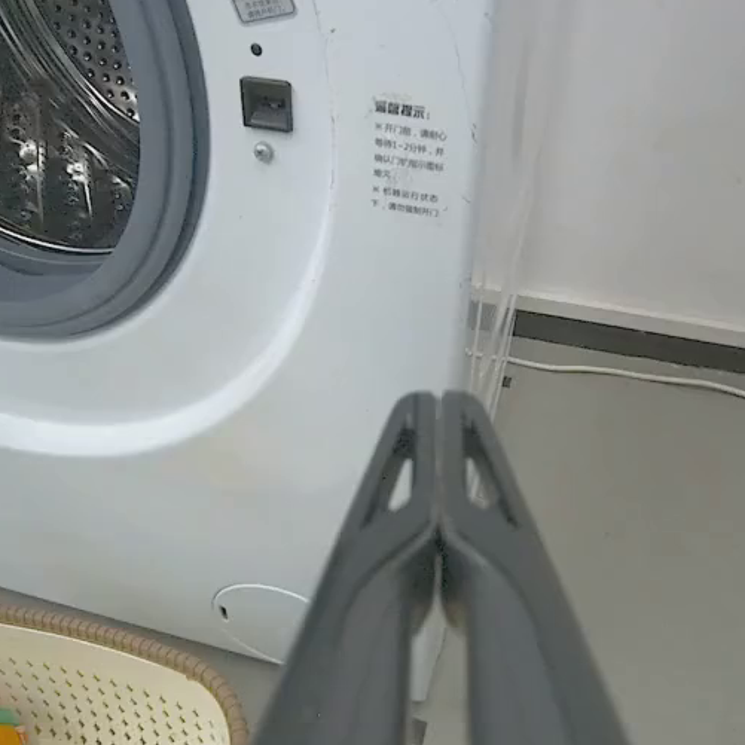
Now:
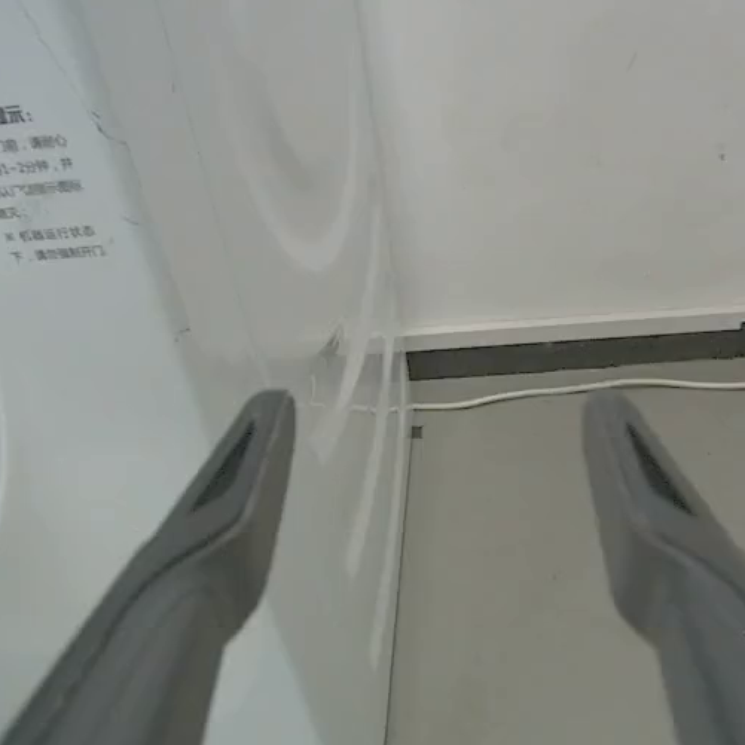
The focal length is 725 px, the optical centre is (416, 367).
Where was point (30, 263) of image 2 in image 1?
[382, 210]
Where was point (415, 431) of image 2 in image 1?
[505, 382]
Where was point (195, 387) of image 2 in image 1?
[457, 320]
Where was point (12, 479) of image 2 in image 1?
[291, 352]
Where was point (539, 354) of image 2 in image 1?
[631, 339]
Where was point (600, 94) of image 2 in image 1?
out of view
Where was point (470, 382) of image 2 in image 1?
[562, 349]
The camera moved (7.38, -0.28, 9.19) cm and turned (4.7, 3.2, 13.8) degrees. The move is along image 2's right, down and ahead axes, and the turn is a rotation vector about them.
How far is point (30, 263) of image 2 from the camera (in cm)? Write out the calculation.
Same point in image 1: (382, 210)
Lens distortion: small
Corrected for the turn = (382, 210) rotated by (-4.7, -3.2, -13.8) degrees = (313, 287)
Parallax in x = 313 - 30 = 283 px
Pixels from centre = 313 - 416 = -103 px
Depth = (focal length * move right - pixels from centre * move ahead) / parallax = (725 * 7.38 - (-103) * 9.19) / 283 = (5350.5 - (-946.57)) / 283 = 6297.07 / 283 = 22.3 cm
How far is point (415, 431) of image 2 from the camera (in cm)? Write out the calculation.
Same point in image 1: (505, 382)
Lens distortion: small
Corrected for the turn = (505, 382) rotated by (-4.7, -3.2, -13.8) degrees = (473, 424)
Parallax in x = 473 - 415 = 58 px
Pixels from centre = 473 - 416 = 57 px
Depth = (focal length * move right - pixels from centre * move ahead) / parallax = (725 * 7.38 - 57 * 9.19) / 58 = (5350.5 - 523.83) / 58 = 4826.67 / 58 = 83.2 cm
